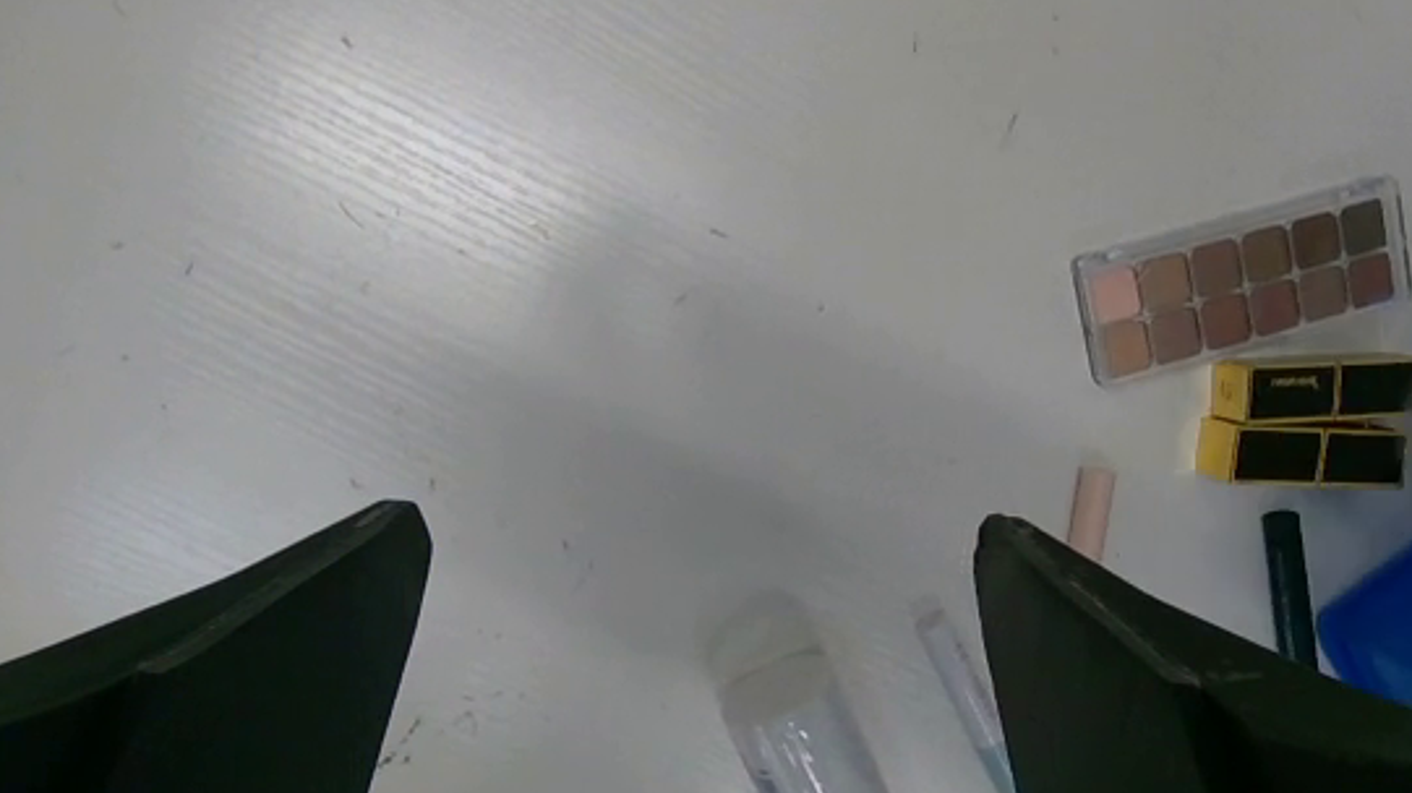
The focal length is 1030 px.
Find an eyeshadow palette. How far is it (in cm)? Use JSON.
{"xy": [1173, 301], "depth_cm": 38.5}
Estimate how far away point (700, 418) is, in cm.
37.1
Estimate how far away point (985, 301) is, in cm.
37.9
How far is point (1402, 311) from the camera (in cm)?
40.2
